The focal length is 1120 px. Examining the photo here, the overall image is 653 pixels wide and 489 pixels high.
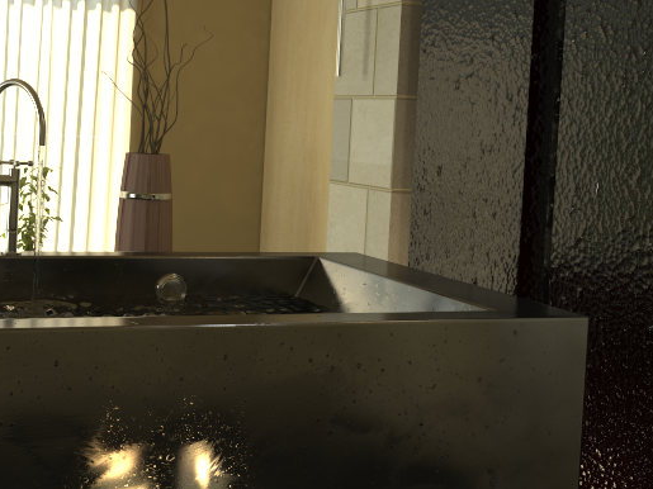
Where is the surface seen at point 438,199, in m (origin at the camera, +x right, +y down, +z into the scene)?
(0.34, -0.14, 3.52)

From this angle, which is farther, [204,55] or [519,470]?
[204,55]

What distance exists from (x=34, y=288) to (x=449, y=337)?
1.04 meters

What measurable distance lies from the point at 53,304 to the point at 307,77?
2501 millimetres

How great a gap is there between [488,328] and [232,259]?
991mm

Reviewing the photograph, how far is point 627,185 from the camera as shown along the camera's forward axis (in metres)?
2.77

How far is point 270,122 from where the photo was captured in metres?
5.47

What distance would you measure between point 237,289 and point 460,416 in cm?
98

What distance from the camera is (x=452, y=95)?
11.3 feet

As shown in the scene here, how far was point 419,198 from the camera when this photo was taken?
363cm

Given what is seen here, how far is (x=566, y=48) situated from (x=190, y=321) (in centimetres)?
139

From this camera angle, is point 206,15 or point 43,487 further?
point 206,15

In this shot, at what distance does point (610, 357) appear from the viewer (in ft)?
9.29

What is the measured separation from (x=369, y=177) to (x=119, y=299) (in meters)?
1.20

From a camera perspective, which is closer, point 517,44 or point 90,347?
point 90,347

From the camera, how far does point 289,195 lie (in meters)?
5.27

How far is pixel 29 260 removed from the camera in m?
2.89

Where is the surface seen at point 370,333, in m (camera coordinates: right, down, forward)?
(0.08, 0.17, 2.24)

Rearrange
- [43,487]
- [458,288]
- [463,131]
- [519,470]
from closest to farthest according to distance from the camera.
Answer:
[43,487] → [519,470] → [458,288] → [463,131]

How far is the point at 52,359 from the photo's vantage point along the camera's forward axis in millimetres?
1963

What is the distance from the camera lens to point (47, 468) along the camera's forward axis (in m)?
1.98

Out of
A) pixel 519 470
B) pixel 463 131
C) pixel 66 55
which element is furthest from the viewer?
pixel 66 55

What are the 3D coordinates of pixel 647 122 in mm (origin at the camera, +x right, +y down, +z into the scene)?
(747, -289, 2704)
